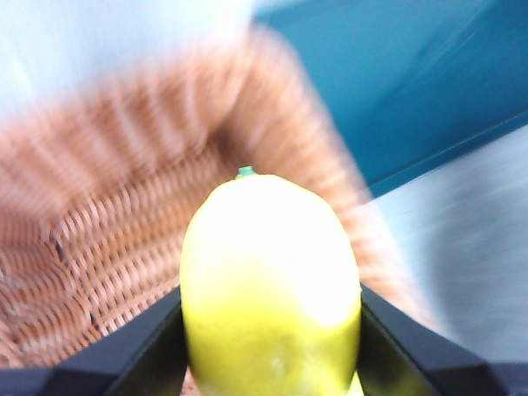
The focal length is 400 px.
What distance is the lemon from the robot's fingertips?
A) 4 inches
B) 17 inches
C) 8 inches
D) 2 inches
D
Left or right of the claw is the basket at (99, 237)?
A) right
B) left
B
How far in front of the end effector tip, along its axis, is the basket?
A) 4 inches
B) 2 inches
A
